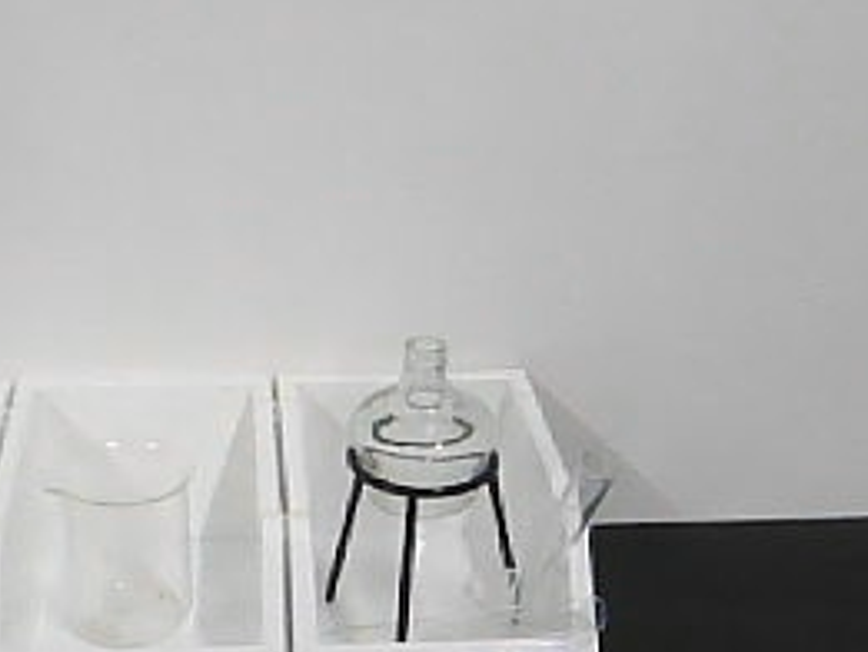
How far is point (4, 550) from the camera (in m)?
0.828
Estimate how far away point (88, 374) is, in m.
0.994
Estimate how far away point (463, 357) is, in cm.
100.5
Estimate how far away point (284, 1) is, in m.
0.914
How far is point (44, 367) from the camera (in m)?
0.988
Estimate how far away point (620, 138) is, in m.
0.952
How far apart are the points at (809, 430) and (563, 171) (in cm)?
24.1
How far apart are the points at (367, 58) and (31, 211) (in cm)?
21.3
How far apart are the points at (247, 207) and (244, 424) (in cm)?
13.2
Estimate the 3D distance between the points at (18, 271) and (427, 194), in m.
0.245
